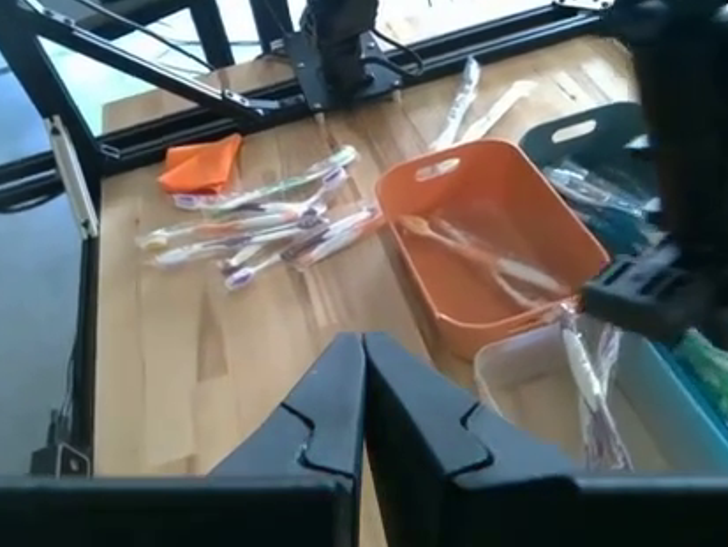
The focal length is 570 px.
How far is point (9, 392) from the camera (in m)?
1.640
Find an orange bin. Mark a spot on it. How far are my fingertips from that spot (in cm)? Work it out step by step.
Where the fingertips would meet: pixel (369, 352), depth ≈ 10.9 cm
Orange bin: pixel (476, 184), depth ≈ 59.6 cm
Forward = object depth − fingertip depth = 59.6 − 10.9 = 48.7 cm
Right of the fingertips ≈ 15.9 cm
Down from the fingertips ≈ -9.1 cm
Straight-line distance = √(forward² + right² + down²) = √(48.7² + 15.9² + (-9.1)²) = 52.0 cm
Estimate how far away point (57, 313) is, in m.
1.807
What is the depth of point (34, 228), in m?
2.094
